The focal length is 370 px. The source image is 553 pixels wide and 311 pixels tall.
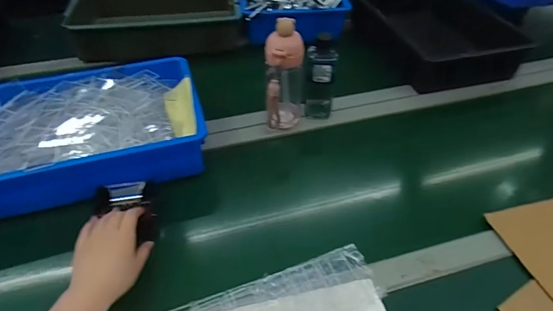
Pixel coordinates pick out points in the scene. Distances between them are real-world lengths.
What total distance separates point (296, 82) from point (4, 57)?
834 mm

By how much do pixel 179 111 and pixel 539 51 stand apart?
107.8 cm

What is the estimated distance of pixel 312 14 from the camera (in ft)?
3.22

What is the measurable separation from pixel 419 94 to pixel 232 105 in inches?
19.51

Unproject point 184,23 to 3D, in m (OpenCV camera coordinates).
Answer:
(-0.233, -0.336, 0.936)

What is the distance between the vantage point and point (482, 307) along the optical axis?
468 millimetres

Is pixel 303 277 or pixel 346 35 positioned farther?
pixel 346 35

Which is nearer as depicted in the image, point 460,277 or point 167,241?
point 460,277

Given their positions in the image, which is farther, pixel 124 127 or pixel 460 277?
pixel 124 127

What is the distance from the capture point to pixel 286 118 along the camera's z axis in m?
0.73

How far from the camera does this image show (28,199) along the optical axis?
0.56 meters

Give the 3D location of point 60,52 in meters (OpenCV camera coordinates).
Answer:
(-0.660, -0.315, 1.122)

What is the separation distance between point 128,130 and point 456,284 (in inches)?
21.41

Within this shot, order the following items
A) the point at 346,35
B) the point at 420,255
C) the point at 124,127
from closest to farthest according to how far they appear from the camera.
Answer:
the point at 420,255
the point at 124,127
the point at 346,35

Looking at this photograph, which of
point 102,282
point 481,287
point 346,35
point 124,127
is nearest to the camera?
point 102,282

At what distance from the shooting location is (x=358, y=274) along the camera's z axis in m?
0.49

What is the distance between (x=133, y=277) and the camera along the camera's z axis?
0.47 m

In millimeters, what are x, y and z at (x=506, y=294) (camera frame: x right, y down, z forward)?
(295, 178, 473)

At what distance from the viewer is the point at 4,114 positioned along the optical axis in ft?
2.13

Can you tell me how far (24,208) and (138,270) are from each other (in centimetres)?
24.4

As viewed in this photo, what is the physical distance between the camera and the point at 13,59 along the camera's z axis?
1004 millimetres

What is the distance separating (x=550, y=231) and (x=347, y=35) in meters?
0.81

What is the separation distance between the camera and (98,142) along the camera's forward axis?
59.2 centimetres
